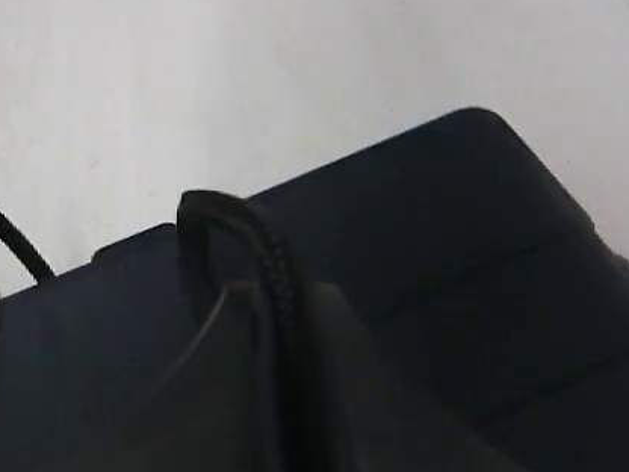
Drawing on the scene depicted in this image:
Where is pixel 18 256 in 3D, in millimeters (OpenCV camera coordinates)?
(-127, 9, 319)

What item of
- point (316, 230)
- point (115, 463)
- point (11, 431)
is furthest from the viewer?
point (316, 230)

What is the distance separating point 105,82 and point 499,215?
231 millimetres

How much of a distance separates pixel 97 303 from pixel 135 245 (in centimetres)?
2.2

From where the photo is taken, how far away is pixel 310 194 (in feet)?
0.791

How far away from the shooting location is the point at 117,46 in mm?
390

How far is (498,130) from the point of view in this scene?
0.809ft

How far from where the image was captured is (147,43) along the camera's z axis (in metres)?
0.388

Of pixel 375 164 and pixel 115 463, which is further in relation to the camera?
pixel 375 164

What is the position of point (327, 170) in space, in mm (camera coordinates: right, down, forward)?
(4, -22, 247)

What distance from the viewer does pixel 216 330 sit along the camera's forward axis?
9.7cm

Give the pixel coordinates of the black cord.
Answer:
(209,214)

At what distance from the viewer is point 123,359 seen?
0.216 metres

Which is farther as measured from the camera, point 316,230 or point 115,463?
point 316,230

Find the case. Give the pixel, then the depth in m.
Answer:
(523,256), 0.218 m

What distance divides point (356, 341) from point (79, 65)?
331 millimetres

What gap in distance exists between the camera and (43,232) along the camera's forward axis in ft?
1.071

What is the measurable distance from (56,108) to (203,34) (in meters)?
0.085

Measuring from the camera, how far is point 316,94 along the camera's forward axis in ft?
1.164
